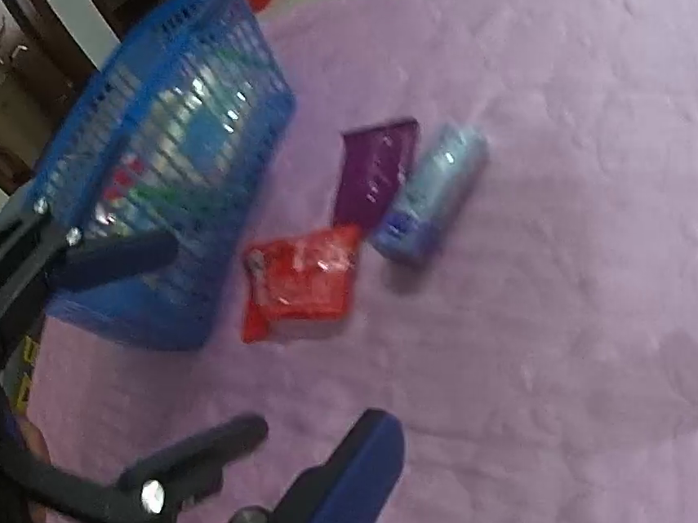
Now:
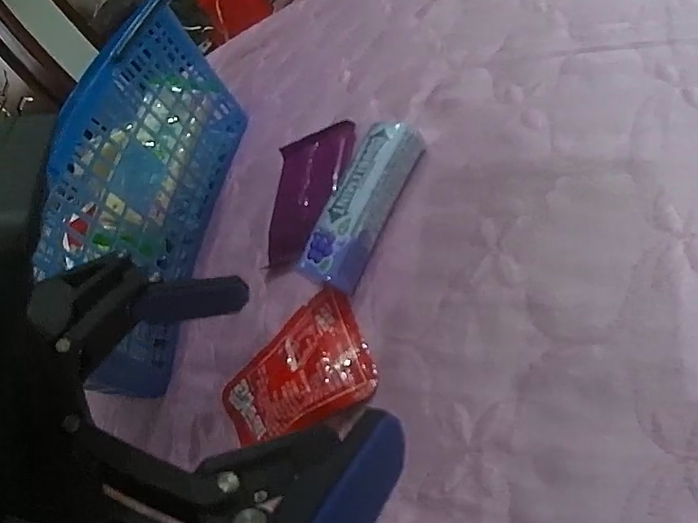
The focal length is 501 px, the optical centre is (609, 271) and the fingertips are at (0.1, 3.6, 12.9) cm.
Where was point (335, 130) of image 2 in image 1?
[402, 126]
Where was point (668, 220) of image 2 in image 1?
[690, 230]
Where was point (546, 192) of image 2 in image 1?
[594, 200]
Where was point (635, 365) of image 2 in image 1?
[664, 333]
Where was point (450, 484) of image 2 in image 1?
[512, 422]
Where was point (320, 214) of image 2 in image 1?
[393, 197]
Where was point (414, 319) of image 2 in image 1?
[482, 290]
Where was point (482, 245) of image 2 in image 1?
[541, 236]
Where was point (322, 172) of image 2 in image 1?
[389, 161]
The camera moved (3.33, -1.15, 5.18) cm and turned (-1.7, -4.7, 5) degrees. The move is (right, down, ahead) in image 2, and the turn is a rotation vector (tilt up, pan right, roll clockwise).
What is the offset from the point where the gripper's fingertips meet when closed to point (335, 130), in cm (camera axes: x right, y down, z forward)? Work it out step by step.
Same point in image 1: (402, 126)
Lens distortion: too large to triangulate
Estimated depth: about 22.7 cm
Right of the camera: about -14.4 cm
Down from the camera: about -7.4 cm
Offset = (right, down, depth) - fingertips = (-14.4, -7.4, 22.7) - (0.1, 3.6, 12.9) = (-14.5, -11.0, 9.8) cm
Between the fingers? no
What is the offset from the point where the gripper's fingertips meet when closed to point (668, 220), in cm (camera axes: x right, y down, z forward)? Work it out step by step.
Same point in image 1: (690, 230)
Lens distortion: small
Without the rotation = (690, 230) rotated by (1.7, 4.7, -5) degrees = (728, 205)
Parallax in x = 728 - 668 = 60 px
Pixels from centre = 728 - 609 = 119 px
Depth = (focal length * move right - pixels from centre * move ahead) / parallax = (501 * 3.33 - 119 * 5.18) / 60 = (1668.33 - 616.42) / 60 = 1051.91 / 60 = 17.5 cm
Right of the camera = (x - centre x) * depth / focal length = (668 - 609) * 17.5 / 501 = 2.1 cm
Down from the camera = (y - centre y) * depth / focal length = (220 - 271) * 17.5 / 501 = -1.8 cm
Offset = (right, down, depth) - fingertips = (2.1, -1.8, 17.5) - (0.1, 3.6, 12.9) = (2.0, -5.4, 4.6) cm
Between the fingers? no
